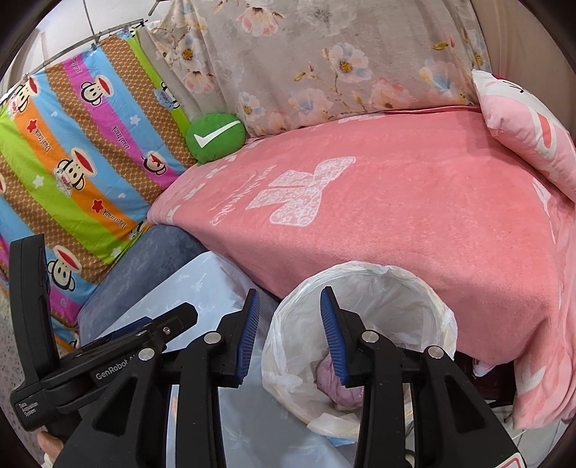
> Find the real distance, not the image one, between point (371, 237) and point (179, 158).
118.8cm
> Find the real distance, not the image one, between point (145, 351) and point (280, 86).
105.1cm
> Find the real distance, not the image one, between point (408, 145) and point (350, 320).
54.6cm
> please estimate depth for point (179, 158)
111.2cm
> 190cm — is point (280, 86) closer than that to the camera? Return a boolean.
True
